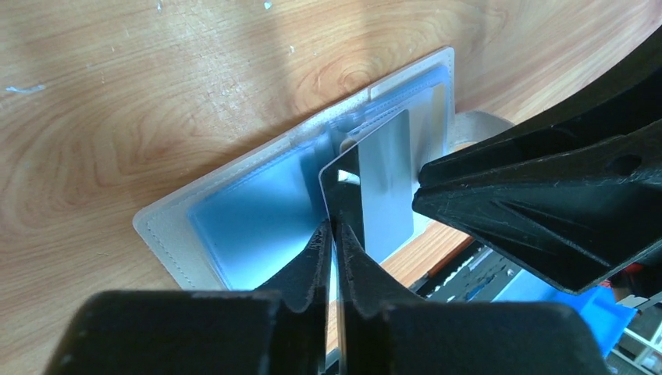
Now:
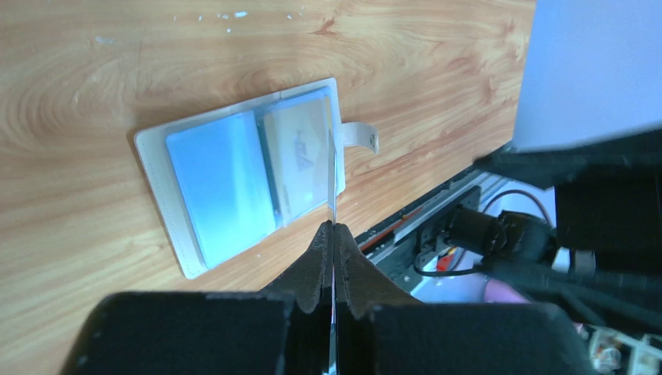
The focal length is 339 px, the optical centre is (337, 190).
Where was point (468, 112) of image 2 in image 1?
[625, 44]
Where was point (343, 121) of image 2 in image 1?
[456, 109]
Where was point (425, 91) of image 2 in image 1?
[573, 30]
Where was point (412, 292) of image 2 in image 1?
[513, 281]
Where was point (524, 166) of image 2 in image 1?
moved
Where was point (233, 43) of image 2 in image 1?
[279, 27]
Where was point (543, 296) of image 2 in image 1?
moved
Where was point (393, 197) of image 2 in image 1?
hidden
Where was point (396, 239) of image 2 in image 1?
hidden
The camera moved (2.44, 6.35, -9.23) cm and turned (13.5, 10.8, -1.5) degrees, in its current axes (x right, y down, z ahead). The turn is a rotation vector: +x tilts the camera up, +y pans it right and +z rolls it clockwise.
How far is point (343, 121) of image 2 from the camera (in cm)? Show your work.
Match in image 1: (456, 109)
Lens distortion: small
Without the rotation = (456, 109) rotated by (-13.5, -10.8, 1.5) degrees = (386, 194)
Disparity in y = 194 - 121 = 73 px
Pixels from centre = 194 - 190 = 4 px
Depth = (focal length * move down - pixels from centre * move ahead) / disparity = (339 * 6.35 - 4 * (-9.23)) / 73 = (2152.65 - (-36.92)) / 73 = 2189.57 / 73 = 30.0 cm
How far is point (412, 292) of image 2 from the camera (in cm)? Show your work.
Match in image 1: (513, 281)
Lens distortion: small
Without the rotation = (513, 281) rotated by (-13.5, -10.8, 1.5) degrees = (447, 367)
Disparity in y = 367 - 292 = 75 px
Pixels from centre = 367 - 190 = 177 px
Depth = (focal length * move down - pixels from centre * move ahead) / disparity = (339 * 6.35 - 177 * (-9.23)) / 75 = (2152.65 - (-1633.71)) / 75 = 3786.36 / 75 = 50.5 cm
